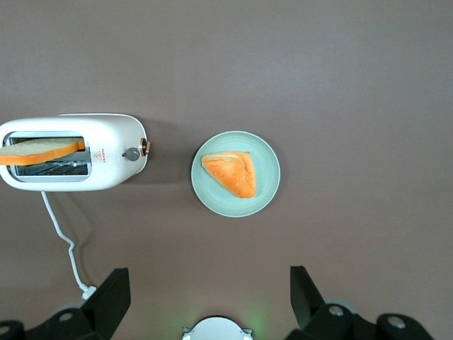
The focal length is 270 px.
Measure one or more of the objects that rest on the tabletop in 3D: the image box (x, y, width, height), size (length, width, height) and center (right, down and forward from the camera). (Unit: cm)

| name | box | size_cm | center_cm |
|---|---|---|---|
| light green plate | [191, 131, 89, 86] | [19.5, 19.2, 1.9] | [2.0, 1.0, 62.2] |

